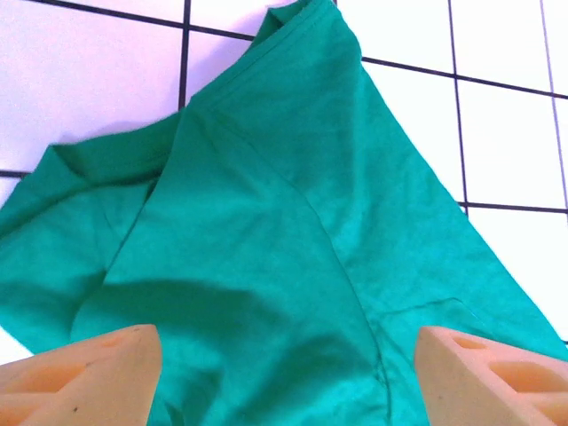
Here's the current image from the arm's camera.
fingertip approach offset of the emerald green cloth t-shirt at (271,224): 4.4 inches.
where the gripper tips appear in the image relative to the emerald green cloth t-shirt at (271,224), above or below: Below.
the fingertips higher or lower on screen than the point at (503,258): Lower.
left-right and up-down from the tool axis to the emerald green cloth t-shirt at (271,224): Left by 0.3 inches; down by 0.9 inches.
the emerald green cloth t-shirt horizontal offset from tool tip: Left by 0.3 inches.
